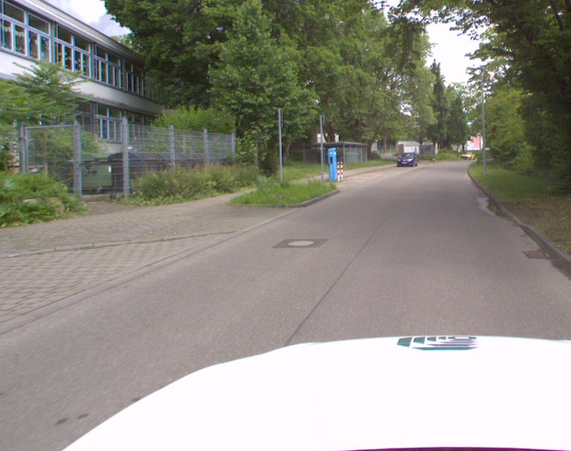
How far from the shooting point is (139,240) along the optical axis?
979 cm

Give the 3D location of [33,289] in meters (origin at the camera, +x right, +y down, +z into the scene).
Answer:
(-2.69, 0.64, 6.83)

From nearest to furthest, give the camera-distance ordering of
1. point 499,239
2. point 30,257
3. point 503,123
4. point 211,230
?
1. point 499,239
2. point 30,257
3. point 211,230
4. point 503,123

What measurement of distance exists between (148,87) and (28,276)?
4099 centimetres

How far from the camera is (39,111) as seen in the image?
21138 mm

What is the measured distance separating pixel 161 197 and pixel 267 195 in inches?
111

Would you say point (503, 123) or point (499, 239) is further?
point (503, 123)

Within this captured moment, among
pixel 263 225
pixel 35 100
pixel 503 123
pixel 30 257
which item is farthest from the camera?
pixel 503 123

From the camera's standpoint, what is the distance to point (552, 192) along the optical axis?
45.0 ft

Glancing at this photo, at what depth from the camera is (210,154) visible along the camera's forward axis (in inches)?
813

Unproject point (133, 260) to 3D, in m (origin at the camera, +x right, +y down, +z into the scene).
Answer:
(-1.99, 0.43, 8.00)

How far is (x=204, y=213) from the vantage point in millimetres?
13196

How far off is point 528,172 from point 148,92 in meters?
33.7

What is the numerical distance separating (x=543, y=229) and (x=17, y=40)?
31.0m

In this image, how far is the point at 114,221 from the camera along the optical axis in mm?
11916

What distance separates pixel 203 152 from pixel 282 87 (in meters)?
5.54

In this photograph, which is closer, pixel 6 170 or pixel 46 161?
pixel 6 170

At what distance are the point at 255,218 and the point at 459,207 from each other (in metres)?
5.51

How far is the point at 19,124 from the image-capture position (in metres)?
19.0

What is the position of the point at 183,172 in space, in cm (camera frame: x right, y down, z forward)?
(-309, -180, 1757)

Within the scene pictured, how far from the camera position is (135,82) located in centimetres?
4301

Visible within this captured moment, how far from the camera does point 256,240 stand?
370 inches

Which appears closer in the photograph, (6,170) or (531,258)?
(531,258)
